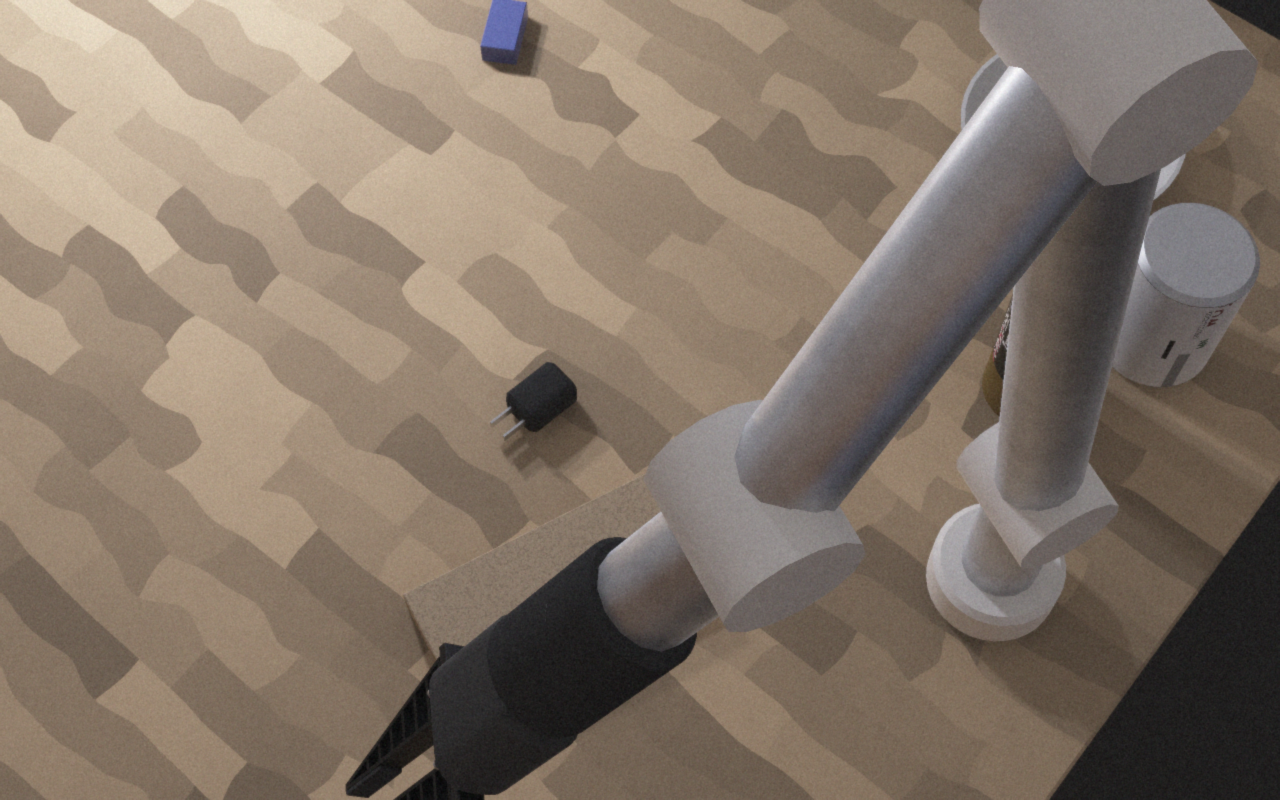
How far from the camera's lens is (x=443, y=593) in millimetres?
1020

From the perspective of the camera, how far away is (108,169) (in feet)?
3.905

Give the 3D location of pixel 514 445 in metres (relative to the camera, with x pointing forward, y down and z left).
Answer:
(1.091, 0.029, 0.080)

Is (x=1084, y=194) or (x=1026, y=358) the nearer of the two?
(x=1084, y=194)

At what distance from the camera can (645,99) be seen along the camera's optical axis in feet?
3.987

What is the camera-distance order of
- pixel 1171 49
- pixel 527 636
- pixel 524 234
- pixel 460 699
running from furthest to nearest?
pixel 524 234 > pixel 460 699 > pixel 527 636 > pixel 1171 49

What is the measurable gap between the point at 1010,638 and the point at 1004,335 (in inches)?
7.18

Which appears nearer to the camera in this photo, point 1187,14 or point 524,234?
point 1187,14

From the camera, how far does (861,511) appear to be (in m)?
1.069

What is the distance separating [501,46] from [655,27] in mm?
115

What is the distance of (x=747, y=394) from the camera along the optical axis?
1.107m

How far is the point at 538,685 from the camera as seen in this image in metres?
0.698

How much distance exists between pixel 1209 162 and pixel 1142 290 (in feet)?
0.676

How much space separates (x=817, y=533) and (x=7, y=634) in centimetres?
61.9

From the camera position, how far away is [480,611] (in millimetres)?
1015

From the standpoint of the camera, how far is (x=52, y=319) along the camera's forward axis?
1.135 meters

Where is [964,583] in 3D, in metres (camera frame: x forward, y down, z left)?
(1.009, 0.108, -0.191)
